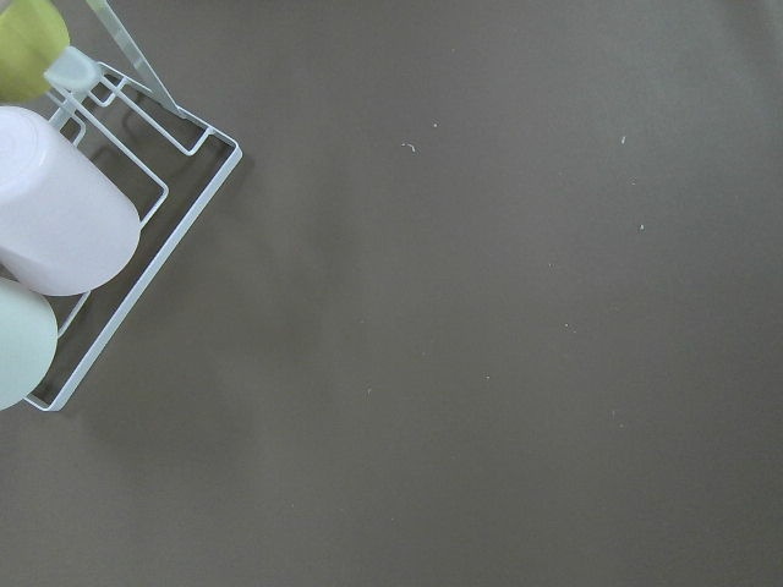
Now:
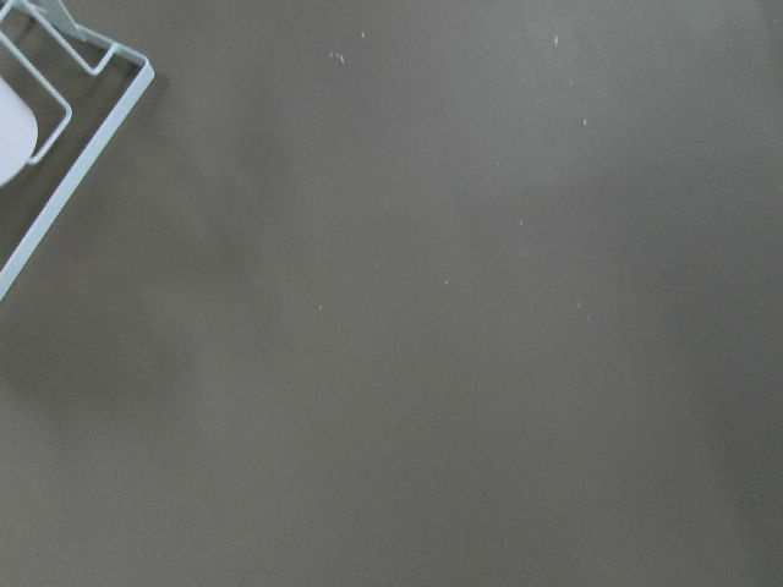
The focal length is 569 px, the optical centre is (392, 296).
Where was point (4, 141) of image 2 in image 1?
[113, 251]
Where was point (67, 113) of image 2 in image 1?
[164, 191]
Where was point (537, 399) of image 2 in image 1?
[564, 495]
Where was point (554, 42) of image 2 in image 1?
[621, 141]
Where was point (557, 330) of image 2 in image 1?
[590, 431]
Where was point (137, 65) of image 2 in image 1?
[229, 145]
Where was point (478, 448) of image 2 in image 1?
[503, 535]
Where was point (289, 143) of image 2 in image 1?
[356, 230]
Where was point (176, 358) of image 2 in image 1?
[240, 424]
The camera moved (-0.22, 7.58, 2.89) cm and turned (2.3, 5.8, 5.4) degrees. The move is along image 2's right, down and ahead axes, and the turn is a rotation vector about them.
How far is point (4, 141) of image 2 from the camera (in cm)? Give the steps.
Match in image 1: (113, 251)
Lens distortion: small
Corrected for the turn = (113, 251) rotated by (-2.3, -5.8, -5.4) degrees = (36, 303)
Shift in y = 303 - 141 = 162 px
Pixels from centre = 303 - 296 = 7 px
Depth = (focal length * move down - pixels from centre * move ahead) / shift = (569 * 7.58 - 7 * 2.89) / 162 = (4313.02 - 20.23) / 162 = 4292.79 / 162 = 26.5 cm
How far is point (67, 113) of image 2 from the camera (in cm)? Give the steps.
Match in image 1: (164, 191)
Lens distortion: small
Corrected for the turn = (164, 191) rotated by (-2.3, -5.8, -5.4) degrees = (87, 236)
Shift in y = 236 - 113 = 123 px
Pixels from centre = 236 - 296 = -60 px
Depth = (focal length * move down - pixels from centre * move ahead) / shift = (569 * 7.58 - (-60) * 2.89) / 123 = (4313.02 - (-173.4)) / 123 = 4486.42 / 123 = 36.5 cm
